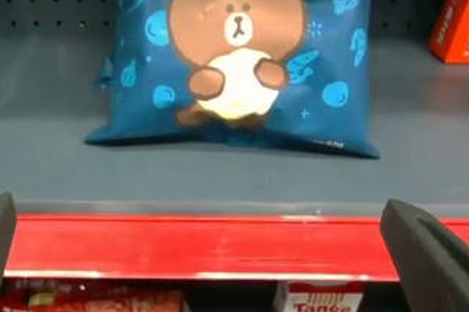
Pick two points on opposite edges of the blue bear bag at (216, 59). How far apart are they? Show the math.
Real size ≈ 17.7 cm
Edges: (109, 59), (367, 59)
Size in the image = 367 - 109 = 258 px
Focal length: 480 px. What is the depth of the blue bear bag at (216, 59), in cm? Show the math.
Distance = focal length · real size / size in the image = 480 · 17.7 / 258 = 32.9 cm
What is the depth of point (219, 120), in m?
0.326
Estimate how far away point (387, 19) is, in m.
0.515
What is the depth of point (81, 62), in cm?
46.4
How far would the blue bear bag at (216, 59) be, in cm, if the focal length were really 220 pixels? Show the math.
Distance = focal length · real size / size in the image = 220 · 17.7 / 258 = 15.1 cm
